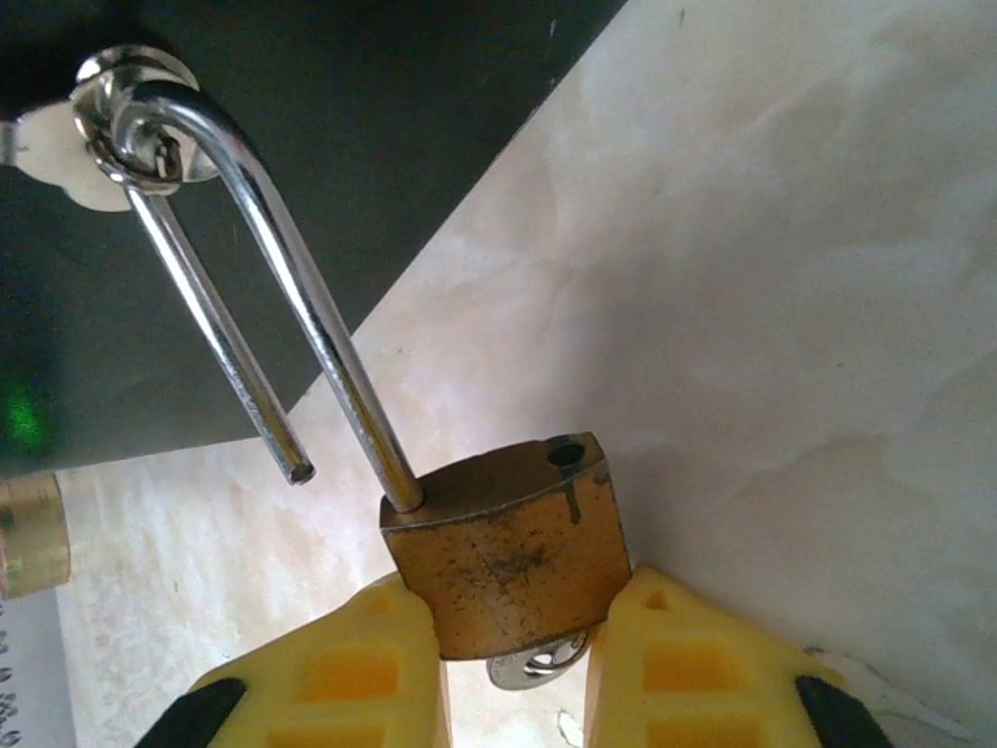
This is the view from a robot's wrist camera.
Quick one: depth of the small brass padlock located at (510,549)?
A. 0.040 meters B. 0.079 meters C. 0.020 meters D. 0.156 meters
B.
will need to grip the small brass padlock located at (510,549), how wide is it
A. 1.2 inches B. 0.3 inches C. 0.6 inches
A.
